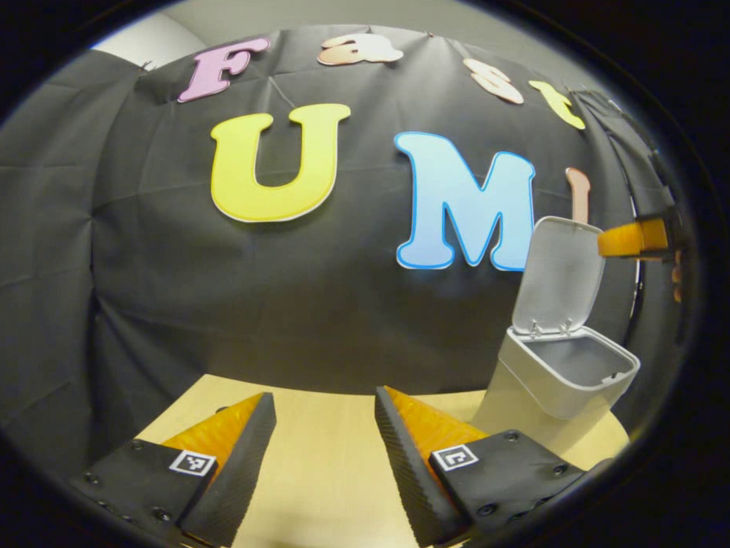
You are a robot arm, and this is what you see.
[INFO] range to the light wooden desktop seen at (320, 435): 17.0 inches
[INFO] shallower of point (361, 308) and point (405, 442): Point (405, 442)
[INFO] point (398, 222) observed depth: 20.4 inches
